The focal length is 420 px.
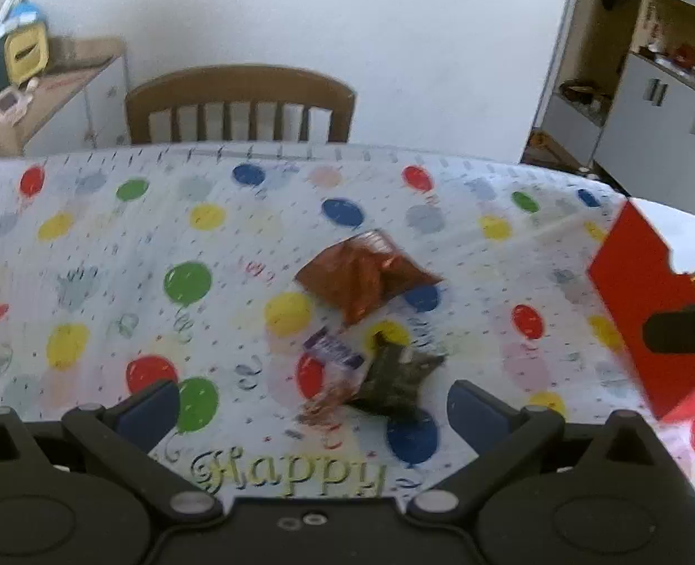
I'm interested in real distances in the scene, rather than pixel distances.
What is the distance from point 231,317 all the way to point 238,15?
94.3cm

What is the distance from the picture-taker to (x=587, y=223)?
51.0cm

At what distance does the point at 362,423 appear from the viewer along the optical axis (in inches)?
10.56

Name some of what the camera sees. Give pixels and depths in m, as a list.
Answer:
- plain white wall [303, 3]: 0.902 m
- worktop [225, 242]: 0.381 m
- dark snack packet [395, 375]: 0.269 m
- wooden slat-back chair [240, 103]: 0.768 m
- brown snack bag [364, 275]: 0.308 m

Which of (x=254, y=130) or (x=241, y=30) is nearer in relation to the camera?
(x=254, y=130)

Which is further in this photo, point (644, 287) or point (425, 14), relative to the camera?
point (425, 14)

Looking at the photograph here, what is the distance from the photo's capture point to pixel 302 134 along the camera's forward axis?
2.641 ft

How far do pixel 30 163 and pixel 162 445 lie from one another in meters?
0.463

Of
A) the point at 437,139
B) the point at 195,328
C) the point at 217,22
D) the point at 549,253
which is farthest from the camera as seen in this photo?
the point at 437,139

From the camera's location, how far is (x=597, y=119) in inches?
86.71

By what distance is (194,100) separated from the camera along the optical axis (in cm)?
71.2

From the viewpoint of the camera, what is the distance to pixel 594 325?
367 mm

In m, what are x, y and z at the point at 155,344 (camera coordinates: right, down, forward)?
(-0.143, 0.047, 0.286)

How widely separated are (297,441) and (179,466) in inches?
3.06

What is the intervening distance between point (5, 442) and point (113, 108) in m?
1.037

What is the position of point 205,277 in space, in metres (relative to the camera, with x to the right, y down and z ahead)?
(-0.122, -0.004, 0.344)

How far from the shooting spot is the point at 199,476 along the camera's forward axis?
223 mm

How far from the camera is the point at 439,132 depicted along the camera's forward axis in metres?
1.244
